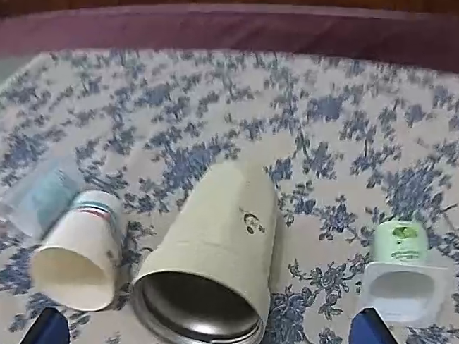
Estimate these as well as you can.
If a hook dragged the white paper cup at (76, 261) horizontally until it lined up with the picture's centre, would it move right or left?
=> Right
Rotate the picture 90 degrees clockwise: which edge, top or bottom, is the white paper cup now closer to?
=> Top
